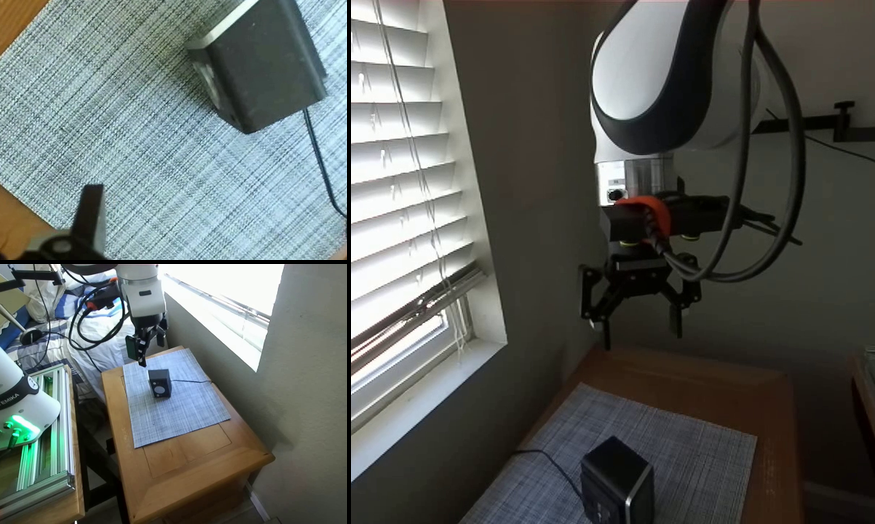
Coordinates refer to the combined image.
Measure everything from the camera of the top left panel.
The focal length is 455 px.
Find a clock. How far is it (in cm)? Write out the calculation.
Location: (265, 61)
Edges: (232, 10), (287, 116)
Size in pixels = sqrt((287 - 232)**2 + (116 - 10)**2) = 119 px
True size ~ 7.2 cm
Distance from the camera = focal length * true size / size in pixels = 455 * 7.2 / 119 = 27.5 cm
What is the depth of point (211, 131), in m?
0.379
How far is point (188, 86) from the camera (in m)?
0.371
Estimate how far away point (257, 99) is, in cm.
28.0
